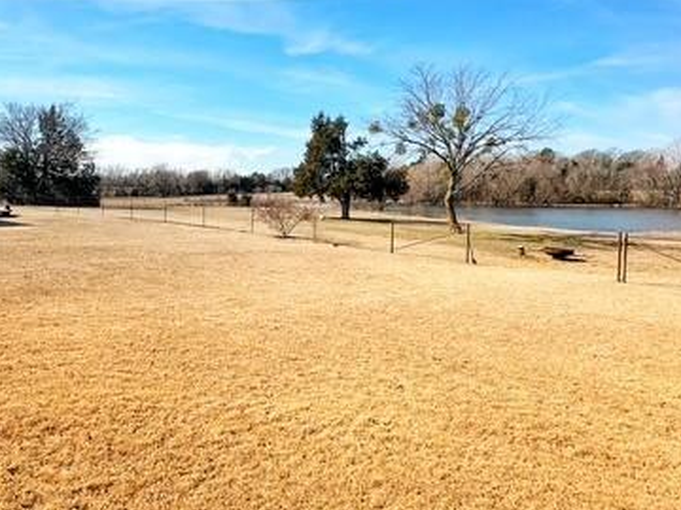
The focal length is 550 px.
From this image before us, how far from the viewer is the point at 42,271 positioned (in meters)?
9.52

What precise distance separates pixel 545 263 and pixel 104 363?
44.3ft

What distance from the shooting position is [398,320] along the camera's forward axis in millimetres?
7241

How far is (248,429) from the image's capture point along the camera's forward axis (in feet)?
12.3

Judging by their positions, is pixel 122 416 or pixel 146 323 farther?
pixel 146 323

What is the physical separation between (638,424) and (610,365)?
4.80 feet

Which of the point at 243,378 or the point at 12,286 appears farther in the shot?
the point at 12,286

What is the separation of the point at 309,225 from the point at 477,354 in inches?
866

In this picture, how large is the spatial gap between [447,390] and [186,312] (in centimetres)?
363

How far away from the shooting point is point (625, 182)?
218ft

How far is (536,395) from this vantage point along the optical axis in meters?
4.80

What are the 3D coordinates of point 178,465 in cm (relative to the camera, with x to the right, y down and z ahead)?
(-97, 125, 322)

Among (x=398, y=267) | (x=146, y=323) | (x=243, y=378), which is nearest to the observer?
(x=243, y=378)

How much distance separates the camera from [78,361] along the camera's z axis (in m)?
4.78

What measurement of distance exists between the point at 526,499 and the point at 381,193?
32.4 meters

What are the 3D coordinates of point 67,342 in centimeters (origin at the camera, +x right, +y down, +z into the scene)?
(-280, 90, 531)

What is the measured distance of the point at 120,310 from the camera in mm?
6836

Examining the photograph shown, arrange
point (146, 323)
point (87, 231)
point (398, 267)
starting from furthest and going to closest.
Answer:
point (87, 231) → point (398, 267) → point (146, 323)

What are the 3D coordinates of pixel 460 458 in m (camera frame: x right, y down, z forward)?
(0.71, 1.25, 3.63)

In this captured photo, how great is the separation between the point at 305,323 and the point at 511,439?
3232 mm

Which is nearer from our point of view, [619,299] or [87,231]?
[619,299]

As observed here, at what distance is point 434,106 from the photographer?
2342 centimetres

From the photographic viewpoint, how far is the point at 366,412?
4192 mm
